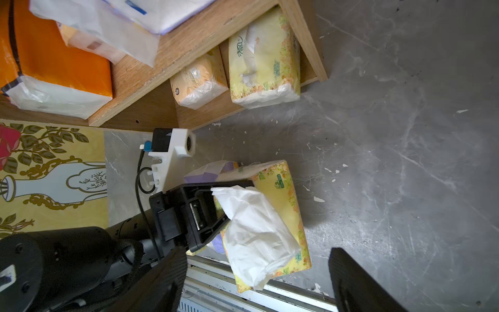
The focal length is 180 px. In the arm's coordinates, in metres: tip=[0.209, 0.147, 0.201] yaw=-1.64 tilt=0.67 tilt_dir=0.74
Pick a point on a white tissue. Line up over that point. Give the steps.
White tissue: at (262, 246)
Going straight down, the gripper lands at: (320, 191)
Offset right in the picture: about -0.023 m
Offset up in the picture: about -0.024 m
Picture right, in the arm's axes = (cos(yaw), sin(yaw)) = (cos(-1.64), sin(-1.64)) = (-0.069, -0.998)
Picture up, in the arm's axes = (-sin(yaw), cos(yaw)) = (0.998, -0.069)
Move = offset right * picture right + offset up * picture up = -0.023 * (-0.069, -0.998) + (-0.024) * (0.998, -0.069) = (-0.022, 0.025) m
Goal = tip + move = (0.209, 0.147) + (-0.022, 0.025) = (0.187, 0.172) m
Distance to move = sqrt((-0.022)^2 + 0.025^2) = 0.033 m
Lined up before moving (within 0.02 m)? 0.033 >= 0.02, so no
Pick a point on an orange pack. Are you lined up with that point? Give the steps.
Orange pack: at (54, 78)
Going straight down, the gripper lands at: (320, 191)
Offset right in the picture: about -0.207 m
Offset up in the picture: about 0.118 m
Picture right, in the arm's axes = (cos(yaw), sin(yaw)) = (cos(-1.64), sin(-1.64)) = (-0.069, -0.998)
Picture up, in the arm's axes = (-sin(yaw), cos(yaw)) = (0.998, -0.069)
Move = offset right * picture right + offset up * picture up = -0.207 * (-0.069, -0.998) + 0.118 * (0.998, -0.069) = (0.132, 0.198) m
Goal = tip + move = (0.209, 0.147) + (0.132, 0.198) = (0.341, 0.345) m
Distance to move = sqrt(0.132^2 + 0.198^2) = 0.238 m
Lined up (within 0.02 m)? 0.238 >= 0.02, so no
